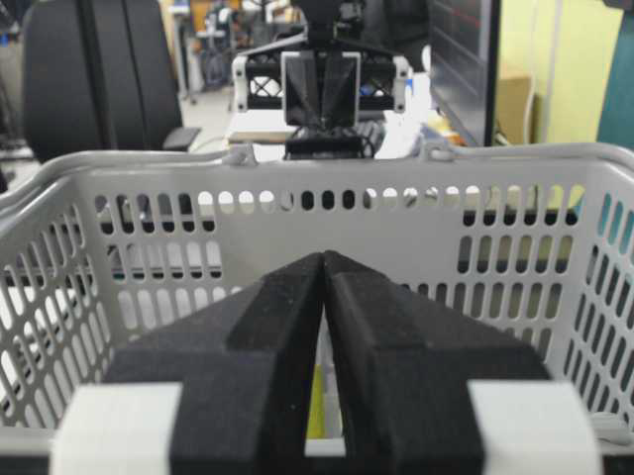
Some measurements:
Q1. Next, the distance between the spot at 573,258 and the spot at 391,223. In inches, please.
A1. 5.6 inches

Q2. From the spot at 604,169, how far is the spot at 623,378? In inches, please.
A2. 5.7 inches

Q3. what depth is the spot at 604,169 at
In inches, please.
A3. 17.9 inches

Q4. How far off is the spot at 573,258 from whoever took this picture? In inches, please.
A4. 19.3 inches

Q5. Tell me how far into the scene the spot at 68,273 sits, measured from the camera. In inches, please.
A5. 17.7 inches

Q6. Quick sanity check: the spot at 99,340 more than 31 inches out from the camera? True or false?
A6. false

